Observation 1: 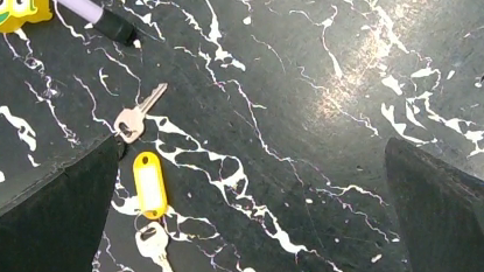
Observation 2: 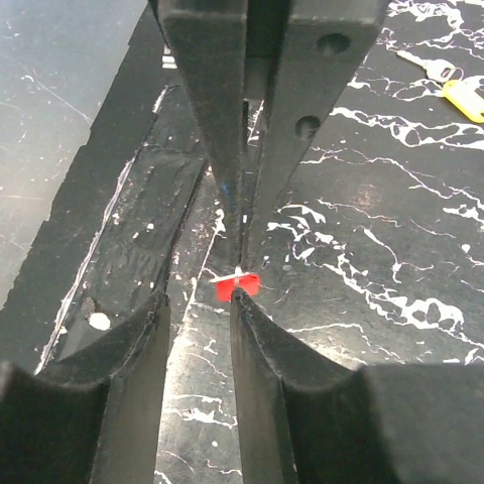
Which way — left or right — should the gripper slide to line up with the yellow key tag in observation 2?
Right
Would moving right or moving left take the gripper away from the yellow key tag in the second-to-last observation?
Right
